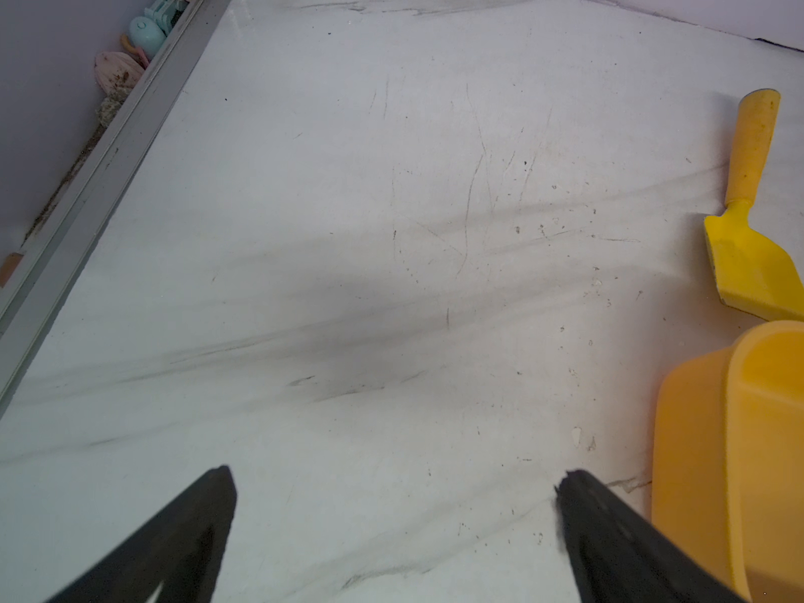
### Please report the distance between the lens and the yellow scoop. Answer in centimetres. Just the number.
25.8

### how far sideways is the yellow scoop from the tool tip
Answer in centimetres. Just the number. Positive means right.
27.1

